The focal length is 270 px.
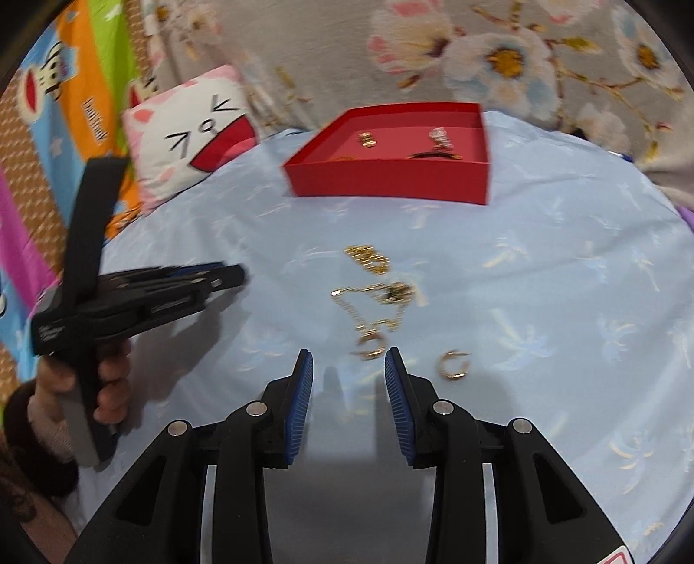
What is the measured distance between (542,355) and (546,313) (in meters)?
0.04

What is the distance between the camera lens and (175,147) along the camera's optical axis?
0.47 metres

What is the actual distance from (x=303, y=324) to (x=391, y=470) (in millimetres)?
112

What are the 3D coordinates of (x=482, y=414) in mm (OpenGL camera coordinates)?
(70, -64, -117)

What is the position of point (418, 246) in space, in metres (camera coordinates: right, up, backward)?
(0.059, 0.038, -0.220)

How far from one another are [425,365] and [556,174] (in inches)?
12.71

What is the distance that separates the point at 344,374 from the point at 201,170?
605 mm

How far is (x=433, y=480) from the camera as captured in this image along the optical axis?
0.10m

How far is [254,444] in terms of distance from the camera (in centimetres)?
6.3

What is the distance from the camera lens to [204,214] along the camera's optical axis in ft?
1.24

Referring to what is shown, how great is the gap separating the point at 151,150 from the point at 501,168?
71.3cm

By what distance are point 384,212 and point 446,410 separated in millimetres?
225

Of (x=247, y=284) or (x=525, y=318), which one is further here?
(x=247, y=284)

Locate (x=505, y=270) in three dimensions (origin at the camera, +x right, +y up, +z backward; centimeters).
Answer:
(12.1, 1.6, -18.1)

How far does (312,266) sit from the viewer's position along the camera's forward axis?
0.23 metres

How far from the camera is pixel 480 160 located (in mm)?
294

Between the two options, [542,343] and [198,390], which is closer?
[542,343]

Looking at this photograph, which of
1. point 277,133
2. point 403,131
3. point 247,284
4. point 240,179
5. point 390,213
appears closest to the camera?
point 247,284

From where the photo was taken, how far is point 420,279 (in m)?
0.19

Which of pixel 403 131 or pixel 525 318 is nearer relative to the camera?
pixel 525 318

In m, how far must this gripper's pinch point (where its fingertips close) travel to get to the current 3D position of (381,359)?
0.03

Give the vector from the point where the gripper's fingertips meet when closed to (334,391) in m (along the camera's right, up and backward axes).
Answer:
(-0.009, -0.020, -0.016)

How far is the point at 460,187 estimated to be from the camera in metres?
0.24

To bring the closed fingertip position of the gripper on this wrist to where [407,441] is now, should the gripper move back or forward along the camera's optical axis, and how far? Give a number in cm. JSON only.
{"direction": "back", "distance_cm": 5.6}

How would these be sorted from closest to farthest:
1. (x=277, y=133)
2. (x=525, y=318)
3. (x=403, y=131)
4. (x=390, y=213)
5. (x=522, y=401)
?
(x=522, y=401)
(x=525, y=318)
(x=390, y=213)
(x=403, y=131)
(x=277, y=133)

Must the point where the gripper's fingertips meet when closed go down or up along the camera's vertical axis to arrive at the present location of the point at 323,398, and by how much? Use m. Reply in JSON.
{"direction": "down", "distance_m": 0.024}

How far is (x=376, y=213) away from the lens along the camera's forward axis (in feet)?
0.88
